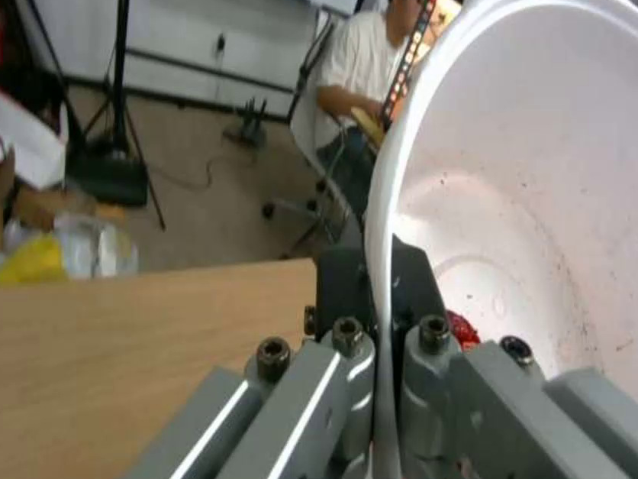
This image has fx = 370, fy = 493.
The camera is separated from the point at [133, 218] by 1.94 m.
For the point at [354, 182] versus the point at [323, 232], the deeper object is the point at [323, 232].
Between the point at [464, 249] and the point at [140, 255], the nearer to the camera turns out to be the point at [464, 249].
